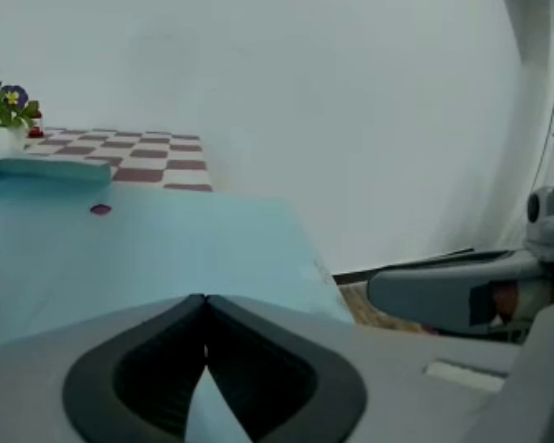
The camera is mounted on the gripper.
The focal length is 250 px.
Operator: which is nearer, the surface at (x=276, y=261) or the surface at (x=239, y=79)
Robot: surface at (x=276, y=261)
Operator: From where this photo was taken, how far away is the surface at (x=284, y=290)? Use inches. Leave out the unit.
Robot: 9
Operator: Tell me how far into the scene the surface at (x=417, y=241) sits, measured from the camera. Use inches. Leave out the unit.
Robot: 60
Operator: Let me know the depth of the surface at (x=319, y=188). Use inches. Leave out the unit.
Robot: 42
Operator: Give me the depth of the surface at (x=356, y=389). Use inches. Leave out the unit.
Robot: 2
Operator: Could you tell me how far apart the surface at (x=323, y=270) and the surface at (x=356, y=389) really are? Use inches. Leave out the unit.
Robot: 8
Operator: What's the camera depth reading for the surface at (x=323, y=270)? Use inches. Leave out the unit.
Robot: 10
